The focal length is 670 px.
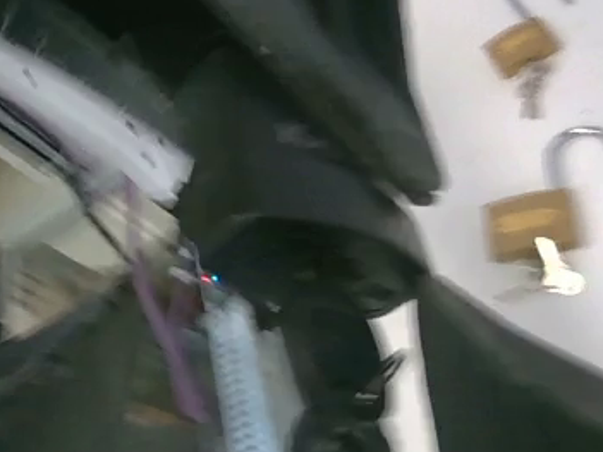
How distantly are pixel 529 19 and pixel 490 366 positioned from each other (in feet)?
2.000

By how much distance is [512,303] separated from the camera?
517 mm

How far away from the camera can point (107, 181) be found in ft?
2.996

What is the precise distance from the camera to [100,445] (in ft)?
0.343

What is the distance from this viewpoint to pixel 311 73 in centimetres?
13.8

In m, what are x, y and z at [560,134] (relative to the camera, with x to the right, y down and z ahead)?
(0.220, -0.077, 0.569)

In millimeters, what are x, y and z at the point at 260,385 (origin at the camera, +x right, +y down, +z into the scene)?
(-37, 143, 605)

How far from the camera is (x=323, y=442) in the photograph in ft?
0.373

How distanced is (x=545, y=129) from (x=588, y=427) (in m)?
0.553

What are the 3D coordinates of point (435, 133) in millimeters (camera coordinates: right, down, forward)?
(128, -89, 644)

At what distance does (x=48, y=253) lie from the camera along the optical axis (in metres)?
0.979

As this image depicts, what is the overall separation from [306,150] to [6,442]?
3.11 inches

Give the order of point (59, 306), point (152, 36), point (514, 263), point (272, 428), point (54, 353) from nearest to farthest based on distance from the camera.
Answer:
point (54, 353) < point (152, 36) < point (514, 263) < point (272, 428) < point (59, 306)

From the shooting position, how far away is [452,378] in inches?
4.29

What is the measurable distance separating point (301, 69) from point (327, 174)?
0.025m

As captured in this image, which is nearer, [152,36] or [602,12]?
[152,36]

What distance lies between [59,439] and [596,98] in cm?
57.6

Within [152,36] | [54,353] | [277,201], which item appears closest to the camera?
[54,353]

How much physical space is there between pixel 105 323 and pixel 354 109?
0.219 ft

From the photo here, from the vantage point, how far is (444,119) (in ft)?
2.119

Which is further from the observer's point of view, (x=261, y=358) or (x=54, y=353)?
(x=261, y=358)

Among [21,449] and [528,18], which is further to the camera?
[528,18]

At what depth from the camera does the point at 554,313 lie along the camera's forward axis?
49.7 centimetres
